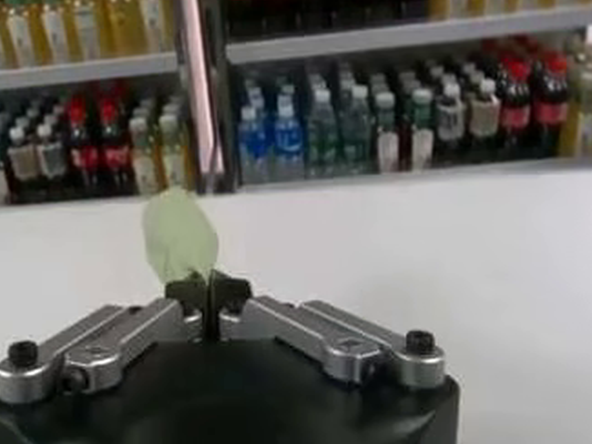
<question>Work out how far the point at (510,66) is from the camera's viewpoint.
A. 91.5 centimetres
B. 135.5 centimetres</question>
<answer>B. 135.5 centimetres</answer>
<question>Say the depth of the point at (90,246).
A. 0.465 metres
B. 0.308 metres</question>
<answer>A. 0.465 metres</answer>
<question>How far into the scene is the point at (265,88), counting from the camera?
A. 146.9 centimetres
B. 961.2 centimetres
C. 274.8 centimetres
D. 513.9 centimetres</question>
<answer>A. 146.9 centimetres</answer>
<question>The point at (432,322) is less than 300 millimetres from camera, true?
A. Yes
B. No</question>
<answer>B. No</answer>
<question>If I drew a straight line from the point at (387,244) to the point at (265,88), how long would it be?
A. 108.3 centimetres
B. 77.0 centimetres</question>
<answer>A. 108.3 centimetres</answer>
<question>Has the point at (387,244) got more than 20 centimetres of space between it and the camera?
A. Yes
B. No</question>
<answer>A. Yes</answer>
